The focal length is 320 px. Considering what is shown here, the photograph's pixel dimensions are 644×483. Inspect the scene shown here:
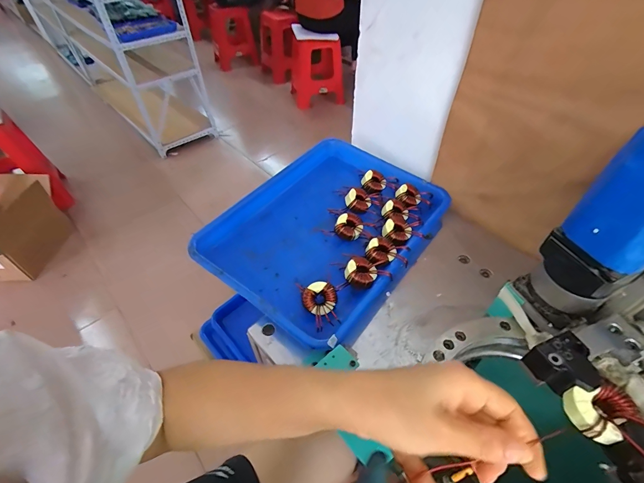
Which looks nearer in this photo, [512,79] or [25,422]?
[25,422]

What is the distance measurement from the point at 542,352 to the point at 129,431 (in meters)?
0.317

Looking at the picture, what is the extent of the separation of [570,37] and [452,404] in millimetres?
373

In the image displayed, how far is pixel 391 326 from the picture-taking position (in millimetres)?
389

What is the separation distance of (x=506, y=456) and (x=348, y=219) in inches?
12.91

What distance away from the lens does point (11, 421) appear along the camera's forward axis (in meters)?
0.152

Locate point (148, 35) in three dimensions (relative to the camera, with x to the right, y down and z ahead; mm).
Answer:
(-1046, -1243, 1931)

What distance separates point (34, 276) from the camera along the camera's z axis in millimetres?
1577

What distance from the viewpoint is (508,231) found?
1.541 feet

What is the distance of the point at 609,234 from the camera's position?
0.801ft

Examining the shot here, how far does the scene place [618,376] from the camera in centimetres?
25.3

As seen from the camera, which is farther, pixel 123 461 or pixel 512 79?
pixel 512 79

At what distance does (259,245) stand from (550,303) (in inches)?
14.62

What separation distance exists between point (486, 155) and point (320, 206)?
0.252m

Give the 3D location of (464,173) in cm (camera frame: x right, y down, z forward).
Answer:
(21.6, -10.4, 48.8)

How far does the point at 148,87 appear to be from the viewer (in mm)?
2048

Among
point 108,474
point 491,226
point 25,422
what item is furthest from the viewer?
point 491,226

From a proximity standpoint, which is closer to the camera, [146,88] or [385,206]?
[385,206]

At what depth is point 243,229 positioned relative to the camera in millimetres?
493

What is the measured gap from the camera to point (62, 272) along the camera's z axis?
5.318 feet

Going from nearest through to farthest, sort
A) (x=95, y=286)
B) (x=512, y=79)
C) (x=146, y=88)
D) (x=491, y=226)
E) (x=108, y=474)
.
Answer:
(x=108, y=474), (x=512, y=79), (x=491, y=226), (x=95, y=286), (x=146, y=88)

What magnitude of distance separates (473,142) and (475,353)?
28.3 centimetres

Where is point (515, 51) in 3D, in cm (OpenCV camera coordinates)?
(22.0, -21.7, 36.5)
